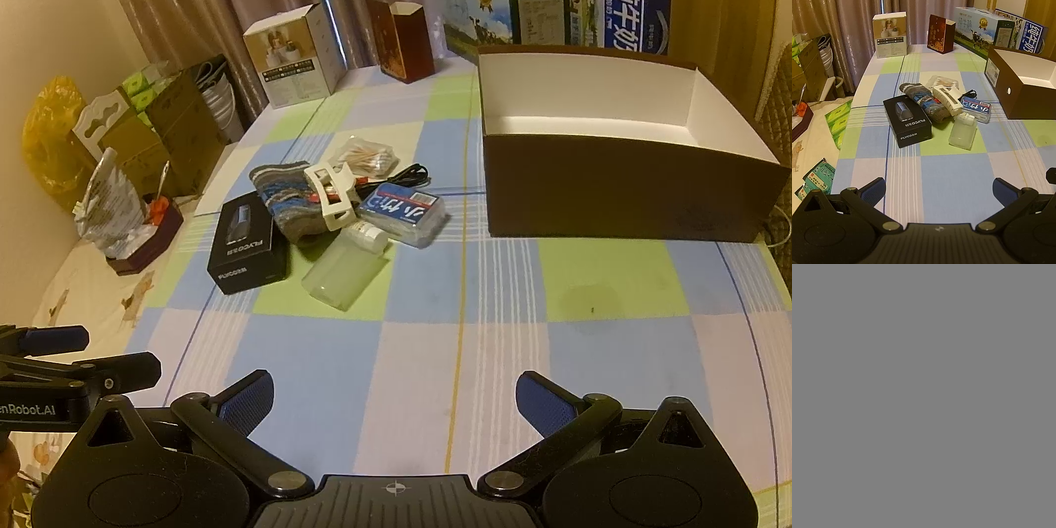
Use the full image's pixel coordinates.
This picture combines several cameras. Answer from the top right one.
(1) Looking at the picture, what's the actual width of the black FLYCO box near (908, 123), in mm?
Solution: The real-world width of the black FLYCO box near (908, 123) is close to 83 millimetres.
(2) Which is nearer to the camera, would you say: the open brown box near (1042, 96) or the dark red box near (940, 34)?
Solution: Of the open brown box near (1042, 96) and the dark red box near (940, 34), the camera is closer to the open brown box.
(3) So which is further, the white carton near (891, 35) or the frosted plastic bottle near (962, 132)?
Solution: Of the pair the white carton near (891, 35) and the frosted plastic bottle near (962, 132), the one farther out is the white carton.
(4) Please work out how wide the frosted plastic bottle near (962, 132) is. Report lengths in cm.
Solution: The span of the frosted plastic bottle near (962, 132) from edge to edge is 5.8 centimetres.
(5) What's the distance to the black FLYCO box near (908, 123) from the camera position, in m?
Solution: In camera coordinates, the black FLYCO box near (908, 123) has a depth of 0.342 metres.
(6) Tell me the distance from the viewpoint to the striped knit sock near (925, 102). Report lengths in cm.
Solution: Looking through the camera, the striped knit sock near (925, 102) is about 37.1 centimetres away.
